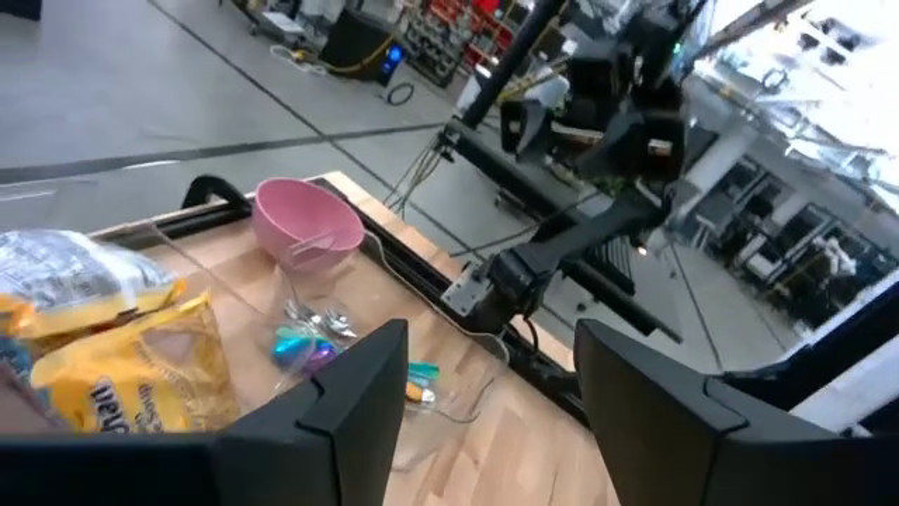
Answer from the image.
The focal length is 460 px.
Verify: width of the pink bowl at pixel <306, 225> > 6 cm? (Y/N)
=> Y.
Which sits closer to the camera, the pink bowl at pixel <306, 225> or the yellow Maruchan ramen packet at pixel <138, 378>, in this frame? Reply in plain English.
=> Of the pink bowl at pixel <306, 225> and the yellow Maruchan ramen packet at pixel <138, 378>, the camera is closer to the yellow Maruchan ramen packet.
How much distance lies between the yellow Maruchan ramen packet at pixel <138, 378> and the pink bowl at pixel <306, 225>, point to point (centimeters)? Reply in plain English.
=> The estimated distance from the pink bowl at pixel <306, 225> to the yellow Maruchan ramen packet at pixel <138, 378> is 38.3 cm.
